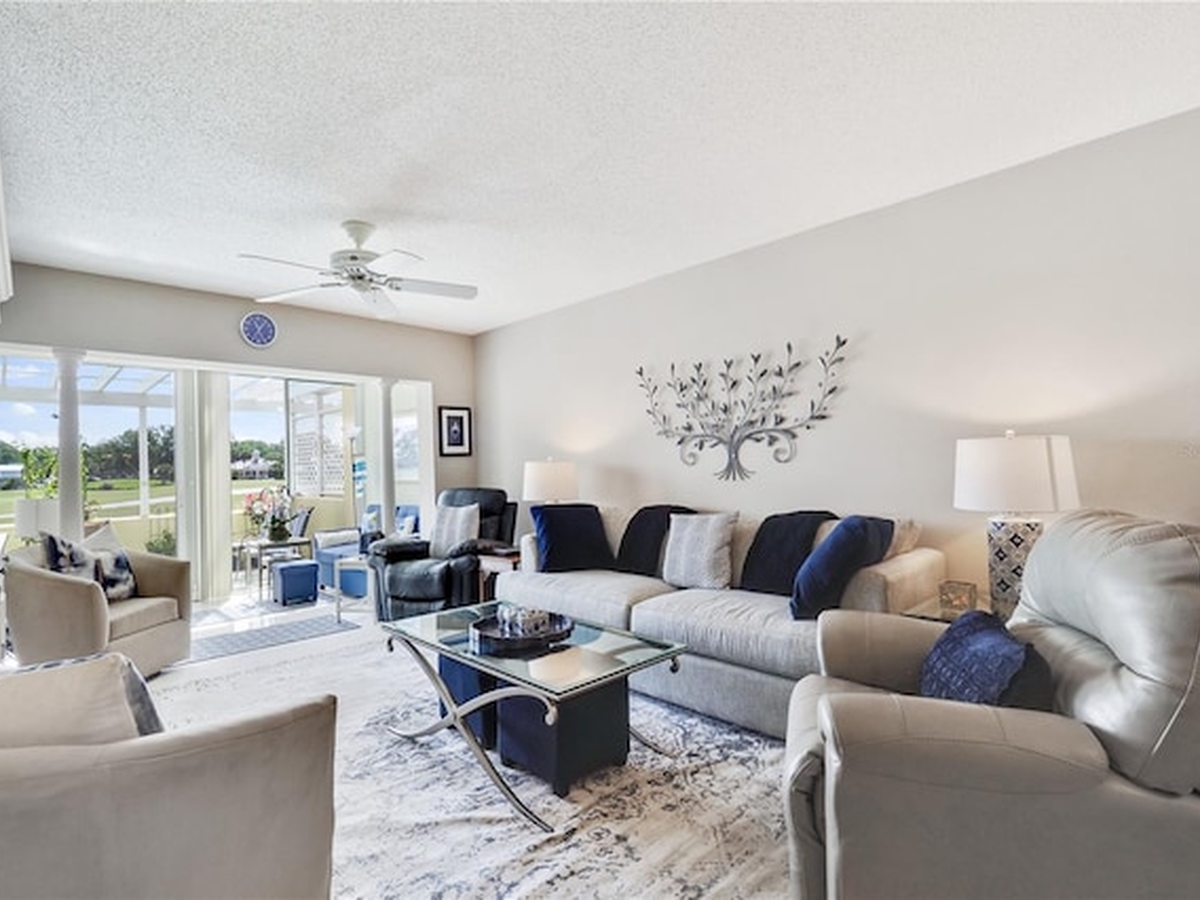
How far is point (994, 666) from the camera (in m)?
1.527
